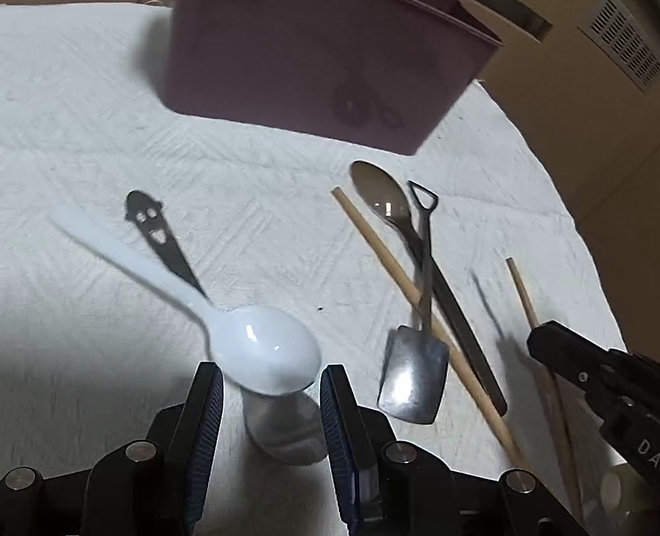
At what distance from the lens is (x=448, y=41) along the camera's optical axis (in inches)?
7.69

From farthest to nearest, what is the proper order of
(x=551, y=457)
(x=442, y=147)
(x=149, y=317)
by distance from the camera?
(x=442, y=147) → (x=551, y=457) → (x=149, y=317)

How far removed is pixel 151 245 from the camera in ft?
0.522

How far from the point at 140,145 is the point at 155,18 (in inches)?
6.17

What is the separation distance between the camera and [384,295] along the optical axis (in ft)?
0.649

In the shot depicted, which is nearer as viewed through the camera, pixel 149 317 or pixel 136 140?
pixel 149 317

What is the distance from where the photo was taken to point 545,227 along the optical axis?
0.310 meters

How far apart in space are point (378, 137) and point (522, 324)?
0.151 meters

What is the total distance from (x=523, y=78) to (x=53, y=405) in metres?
0.579

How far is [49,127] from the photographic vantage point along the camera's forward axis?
0.541 ft

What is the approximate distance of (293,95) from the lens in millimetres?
214

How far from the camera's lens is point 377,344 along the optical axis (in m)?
0.182

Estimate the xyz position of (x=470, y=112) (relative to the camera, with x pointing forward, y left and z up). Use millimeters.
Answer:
(369, -145, 153)

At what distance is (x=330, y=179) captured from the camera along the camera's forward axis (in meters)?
0.227

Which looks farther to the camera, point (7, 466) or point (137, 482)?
point (7, 466)

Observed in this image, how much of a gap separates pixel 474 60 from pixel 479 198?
0.107m

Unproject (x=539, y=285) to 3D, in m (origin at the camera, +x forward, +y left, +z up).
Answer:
(0.265, -0.152, -0.012)

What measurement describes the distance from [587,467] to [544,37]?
0.466 meters

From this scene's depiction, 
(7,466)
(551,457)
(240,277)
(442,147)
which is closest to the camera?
(7,466)

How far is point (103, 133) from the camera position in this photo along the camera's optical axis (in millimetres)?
178

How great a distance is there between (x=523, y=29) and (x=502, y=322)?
38.4cm

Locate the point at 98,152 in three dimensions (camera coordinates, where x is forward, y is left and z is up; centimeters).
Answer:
(17.1, 11.2, 5.8)

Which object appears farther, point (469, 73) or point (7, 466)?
point (469, 73)
